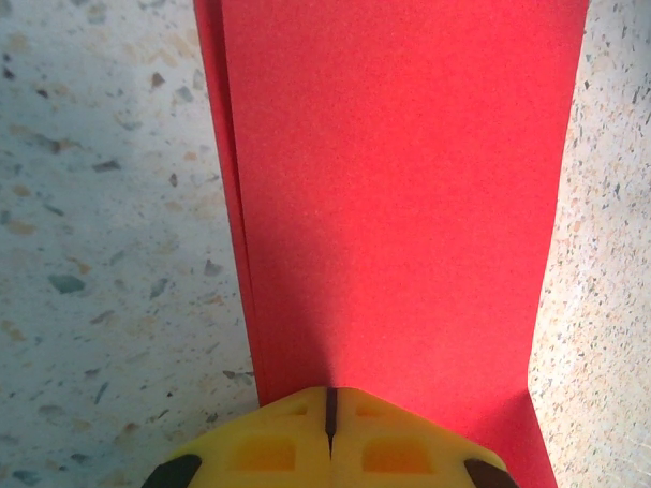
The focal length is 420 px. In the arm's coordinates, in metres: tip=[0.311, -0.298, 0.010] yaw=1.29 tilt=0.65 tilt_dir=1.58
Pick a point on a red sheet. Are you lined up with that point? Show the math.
Red sheet: at (391, 139)
Spot straight below the gripper: (326, 405)
Error right in the image ≈ 0.015 m
Error up in the image ≈ 0.059 m
Image right, in the arm's axes = (cos(yaw), sin(yaw)) = (cos(1.29), sin(1.29)) = (0.277, 0.961)
Image up, in the arm's axes = (-sin(yaw), cos(yaw)) = (-0.961, 0.277)
Move = error right · image right + error up · image up = 0.015 · (0.277, 0.961) + 0.059 · (-0.961, 0.277) = (-0.053, 0.031) m
Target = tip + move = (0.311, -0.298) + (-0.053, 0.031) = (0.258, -0.267) m
Distance to move = √((-0.053)² + 0.031²) = 0.061 m
Lined up (within 0.02 m)? 0.061 ≥ 0.02, so no
